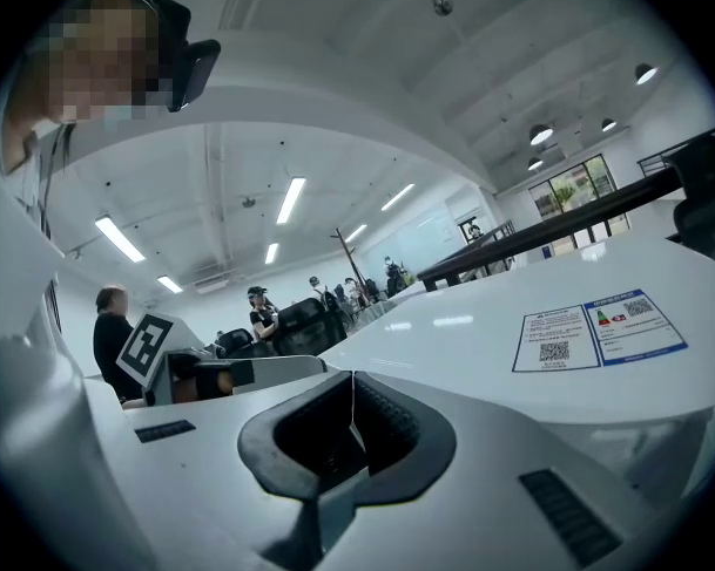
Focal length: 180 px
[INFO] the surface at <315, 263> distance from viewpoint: 5229 mm.
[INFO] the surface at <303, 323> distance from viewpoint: 1171 mm.
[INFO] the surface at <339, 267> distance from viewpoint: 5285 mm.
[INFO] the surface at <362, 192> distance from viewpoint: 4425 mm.
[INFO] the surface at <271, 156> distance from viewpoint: 2368 mm.
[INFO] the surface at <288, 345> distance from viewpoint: 1095 mm.
